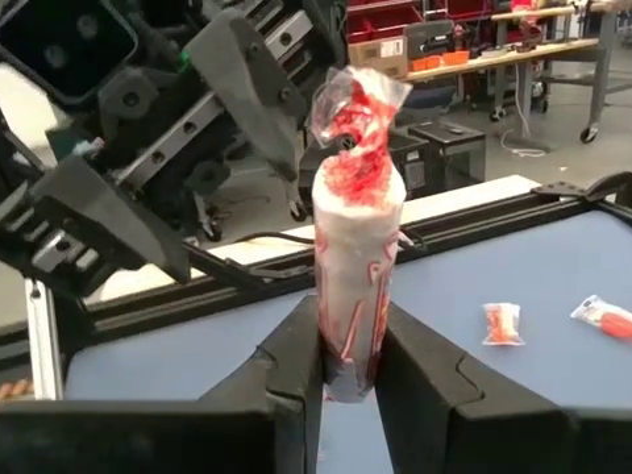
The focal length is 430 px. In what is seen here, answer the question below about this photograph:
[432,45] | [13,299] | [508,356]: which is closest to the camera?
[508,356]

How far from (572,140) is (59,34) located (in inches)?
149.44

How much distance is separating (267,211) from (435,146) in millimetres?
1176

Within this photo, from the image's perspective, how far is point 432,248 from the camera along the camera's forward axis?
22.59 inches

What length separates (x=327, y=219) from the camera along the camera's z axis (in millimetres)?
63

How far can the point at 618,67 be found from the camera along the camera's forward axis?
3585 millimetres

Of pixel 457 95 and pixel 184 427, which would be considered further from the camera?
pixel 457 95

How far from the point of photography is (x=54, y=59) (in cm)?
17.1

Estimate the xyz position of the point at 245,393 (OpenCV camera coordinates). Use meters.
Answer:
(-0.010, 0.022, 0.059)

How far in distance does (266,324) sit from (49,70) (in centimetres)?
36.7

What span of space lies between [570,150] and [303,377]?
3613mm

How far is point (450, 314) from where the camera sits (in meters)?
0.464

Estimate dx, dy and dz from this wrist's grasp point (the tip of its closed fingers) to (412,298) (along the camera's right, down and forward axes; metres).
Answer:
(0.103, 0.053, 0.390)

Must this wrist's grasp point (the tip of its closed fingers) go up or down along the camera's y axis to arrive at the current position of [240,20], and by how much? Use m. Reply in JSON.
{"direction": "up", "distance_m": 0.106}

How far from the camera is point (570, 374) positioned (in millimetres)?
372

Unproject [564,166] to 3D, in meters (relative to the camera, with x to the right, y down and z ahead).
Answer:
(1.672, -0.474, 2.879)

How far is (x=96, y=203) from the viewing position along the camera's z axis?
0.549ft

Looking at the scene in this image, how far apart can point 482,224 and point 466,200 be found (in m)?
0.102

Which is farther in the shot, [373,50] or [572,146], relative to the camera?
[572,146]

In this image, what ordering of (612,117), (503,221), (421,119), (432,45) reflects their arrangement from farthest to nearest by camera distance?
(612,117)
(421,119)
(432,45)
(503,221)

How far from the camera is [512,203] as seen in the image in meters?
0.647

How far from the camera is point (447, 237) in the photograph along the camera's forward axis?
1.912 ft

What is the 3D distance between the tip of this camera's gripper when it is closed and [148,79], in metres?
0.143

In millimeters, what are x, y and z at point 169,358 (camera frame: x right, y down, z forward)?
(-162, 135, 467)

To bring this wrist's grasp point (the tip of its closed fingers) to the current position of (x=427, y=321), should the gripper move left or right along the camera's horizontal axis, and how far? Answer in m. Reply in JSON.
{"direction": "right", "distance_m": 0.110}

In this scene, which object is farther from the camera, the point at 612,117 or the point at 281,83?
the point at 612,117

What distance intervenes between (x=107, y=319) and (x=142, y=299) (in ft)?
0.158
